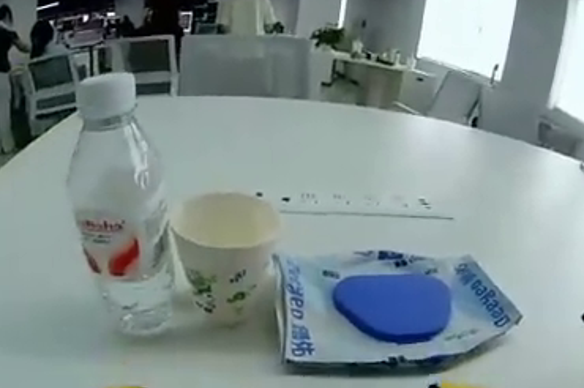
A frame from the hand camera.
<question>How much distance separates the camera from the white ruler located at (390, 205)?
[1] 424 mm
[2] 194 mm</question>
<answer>[1] 424 mm</answer>
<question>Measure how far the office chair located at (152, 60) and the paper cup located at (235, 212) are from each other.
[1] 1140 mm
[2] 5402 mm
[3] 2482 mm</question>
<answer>[3] 2482 mm</answer>
